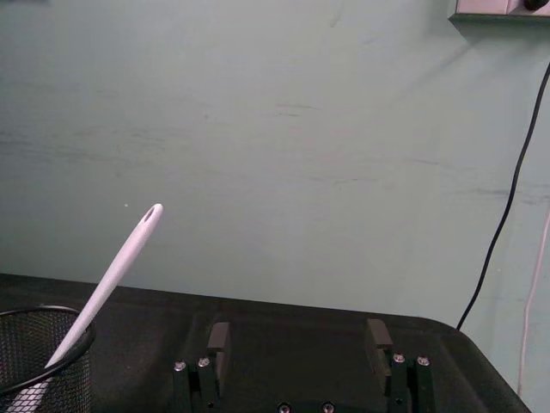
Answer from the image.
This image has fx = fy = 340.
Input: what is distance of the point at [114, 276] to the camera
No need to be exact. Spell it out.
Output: Two hundred thirty-three millimetres
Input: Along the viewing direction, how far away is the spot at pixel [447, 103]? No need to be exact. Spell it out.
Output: Six hundred eighty-seven millimetres
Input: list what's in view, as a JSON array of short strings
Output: ["mesh holder", "long handle with a hole in its end", "tabletop", "scuffed wall", "thick cable", "thin cable", "part of a wall-mounted box", "gripper jaws"]
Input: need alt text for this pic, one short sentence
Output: A gripper faces a scuffed wall, with a long handle sticking out of a mesh holder on the left.
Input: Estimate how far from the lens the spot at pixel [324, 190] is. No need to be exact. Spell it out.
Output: Seven hundred forty-two millimetres
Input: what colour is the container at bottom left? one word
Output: black
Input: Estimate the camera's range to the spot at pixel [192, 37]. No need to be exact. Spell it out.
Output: Six hundred eighty-five millimetres
